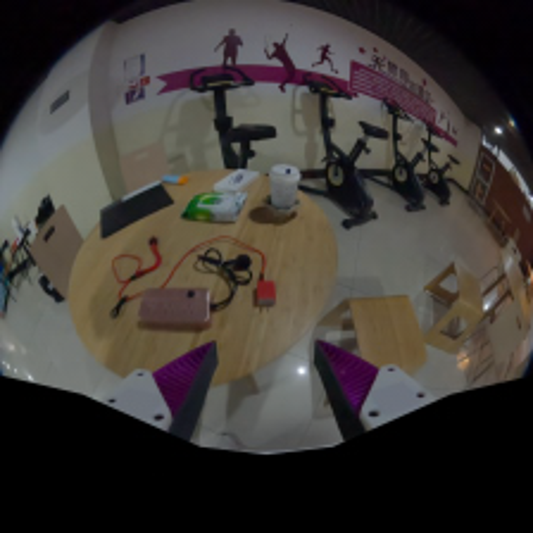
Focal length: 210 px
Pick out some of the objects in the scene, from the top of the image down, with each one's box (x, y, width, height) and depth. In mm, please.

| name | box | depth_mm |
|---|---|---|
| black exercise bike | [300, 74, 88, 154] | 1873 |
| black exercise bike | [362, 100, 69, 112] | 2246 |
| white cup | [269, 164, 31, 45] | 535 |
| black laptop | [100, 183, 74, 55] | 645 |
| green wipes package | [181, 193, 66, 28] | 610 |
| black cable | [195, 247, 57, 65] | 493 |
| red charger | [257, 278, 19, 29] | 438 |
| pink power bank | [138, 288, 74, 43] | 386 |
| wooden stool | [350, 295, 76, 79] | 747 |

